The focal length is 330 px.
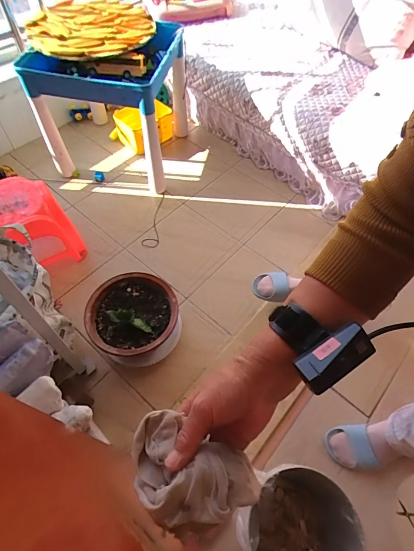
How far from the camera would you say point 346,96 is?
1.210 m

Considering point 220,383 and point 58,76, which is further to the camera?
point 58,76

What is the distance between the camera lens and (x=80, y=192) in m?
1.268

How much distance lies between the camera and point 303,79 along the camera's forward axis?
1.284 m

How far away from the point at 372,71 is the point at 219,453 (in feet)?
4.831

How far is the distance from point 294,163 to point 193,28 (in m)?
0.727

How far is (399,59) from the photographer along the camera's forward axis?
1.248m

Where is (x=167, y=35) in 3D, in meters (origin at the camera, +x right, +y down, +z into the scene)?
(-0.138, -0.848, 1.150)

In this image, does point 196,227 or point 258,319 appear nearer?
point 258,319

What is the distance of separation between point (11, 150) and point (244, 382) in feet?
4.970

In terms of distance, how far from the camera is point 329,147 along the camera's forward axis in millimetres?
1123

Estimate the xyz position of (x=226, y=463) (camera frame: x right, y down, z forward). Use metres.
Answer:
(0.018, 0.179, 0.311)

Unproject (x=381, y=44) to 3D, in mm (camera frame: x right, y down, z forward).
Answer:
(665, -880, 1240)

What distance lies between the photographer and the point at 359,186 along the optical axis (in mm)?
1125

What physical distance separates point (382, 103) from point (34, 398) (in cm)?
141.1

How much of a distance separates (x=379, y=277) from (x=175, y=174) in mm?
1162

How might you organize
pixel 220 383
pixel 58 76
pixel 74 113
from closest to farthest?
1. pixel 220 383
2. pixel 58 76
3. pixel 74 113

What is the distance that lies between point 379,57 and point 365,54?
54mm

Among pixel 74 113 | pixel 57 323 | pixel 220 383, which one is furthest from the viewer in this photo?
pixel 74 113

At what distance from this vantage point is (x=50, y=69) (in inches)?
37.64

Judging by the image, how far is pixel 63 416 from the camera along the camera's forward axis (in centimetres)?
50.0

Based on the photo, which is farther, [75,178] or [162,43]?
[75,178]

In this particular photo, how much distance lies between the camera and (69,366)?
0.830 m
